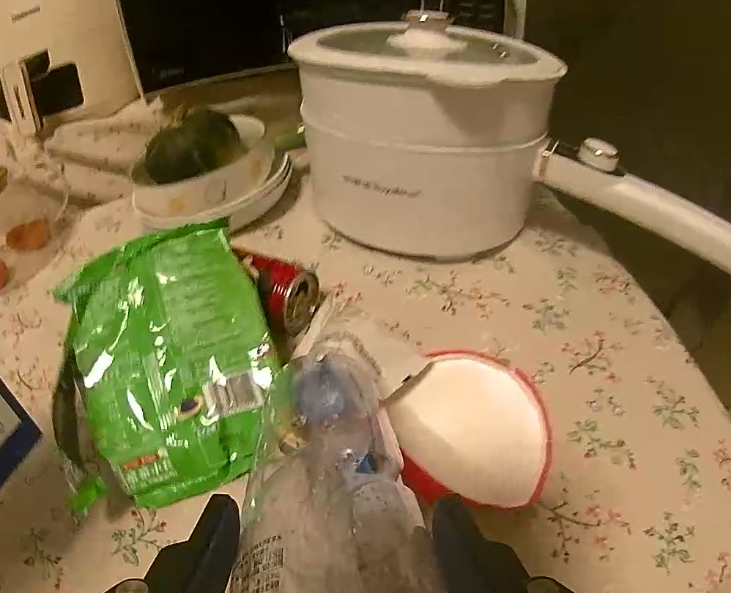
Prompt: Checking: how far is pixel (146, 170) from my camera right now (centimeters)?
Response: 41.4 cm

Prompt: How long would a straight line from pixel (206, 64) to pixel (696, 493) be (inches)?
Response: 24.4 in

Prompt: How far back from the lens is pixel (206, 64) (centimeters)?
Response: 46.1 cm

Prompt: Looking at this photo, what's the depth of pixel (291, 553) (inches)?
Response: 3.5 in

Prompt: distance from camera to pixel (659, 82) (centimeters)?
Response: 42.8 cm

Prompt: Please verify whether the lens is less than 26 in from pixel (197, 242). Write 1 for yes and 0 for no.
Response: 1

